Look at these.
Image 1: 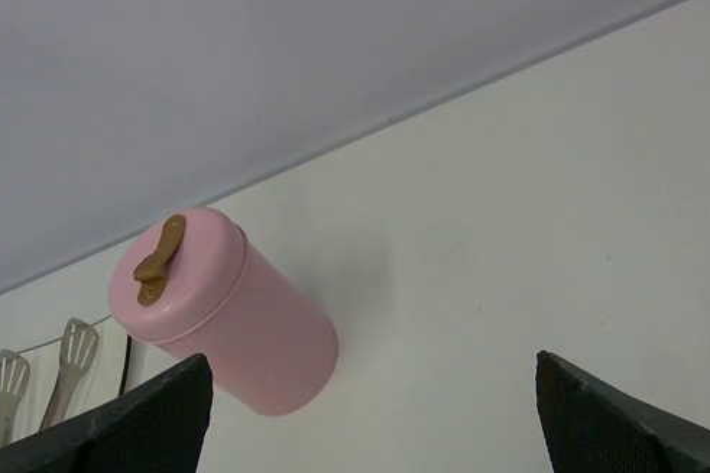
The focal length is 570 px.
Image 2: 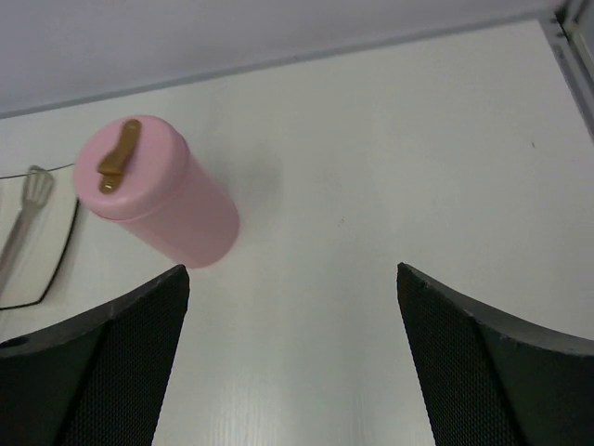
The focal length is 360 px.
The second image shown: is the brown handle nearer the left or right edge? Left
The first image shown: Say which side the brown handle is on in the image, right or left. Left
